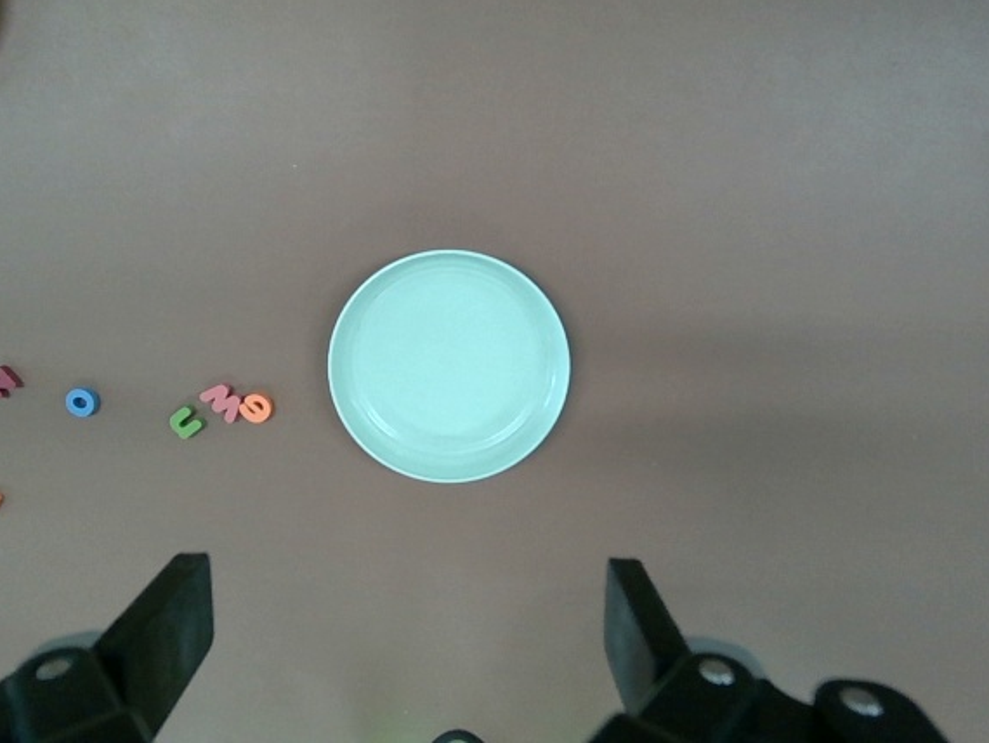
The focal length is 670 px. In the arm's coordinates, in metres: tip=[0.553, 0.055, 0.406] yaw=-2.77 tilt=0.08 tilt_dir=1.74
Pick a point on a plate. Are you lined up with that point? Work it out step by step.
Plate: pixel (448, 356)
Spot straight below the gripper: (448, 308)
Error right in the picture ≈ -0.001 m
Error up in the picture ≈ -0.042 m
Picture right, in the arm's axes = (cos(yaw), sin(yaw)) = (cos(-2.77), sin(-2.77)) = (-0.932, -0.363)
Picture up, in the arm's axes = (-sin(yaw), cos(yaw)) = (0.363, -0.932)
Move = error right · picture right + error up · picture up = -0.001 · (-0.932, -0.363) + (-0.042) · (0.363, -0.932) = (-0.014, 0.040) m
Target = tip + move = (0.553, 0.055) + (-0.014, 0.040) = (0.539, 0.095) m
Distance to move = √((-0.014)² + 0.040²) = 0.042 m
Lined up (within 0.02 m)? 0.042 ≥ 0.02, so no
